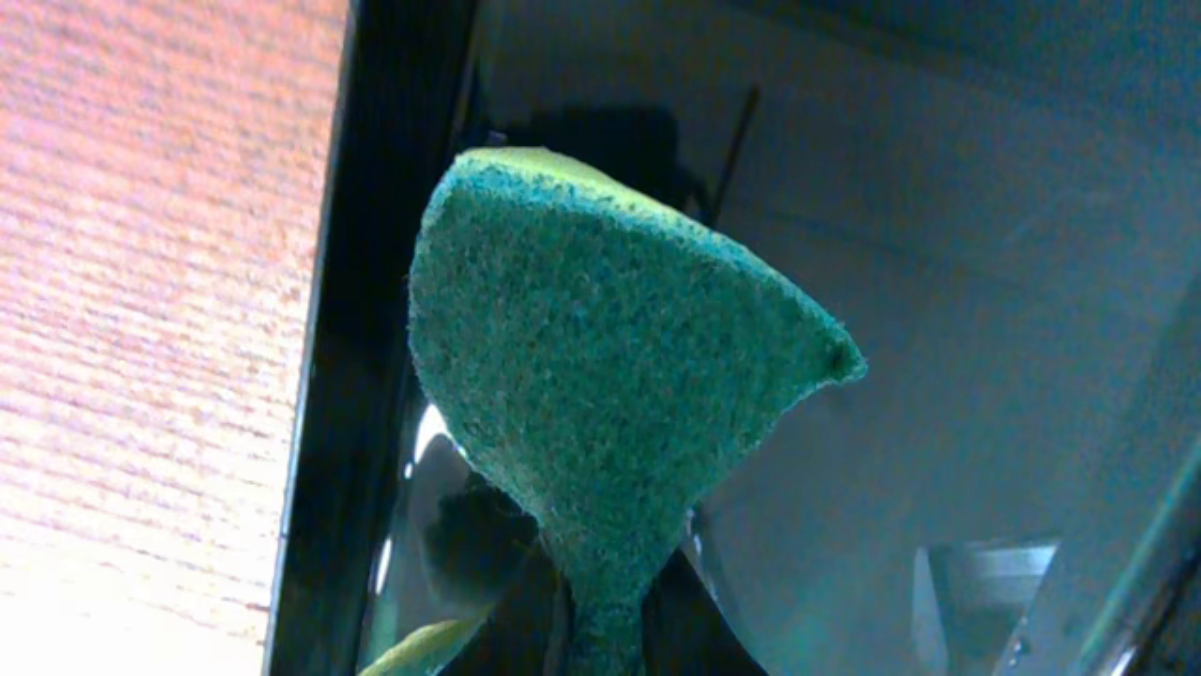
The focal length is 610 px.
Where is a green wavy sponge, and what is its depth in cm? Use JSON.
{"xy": [620, 346], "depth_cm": 7.2}
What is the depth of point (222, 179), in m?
0.116
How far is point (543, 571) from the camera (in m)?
0.075
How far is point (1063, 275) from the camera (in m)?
0.123
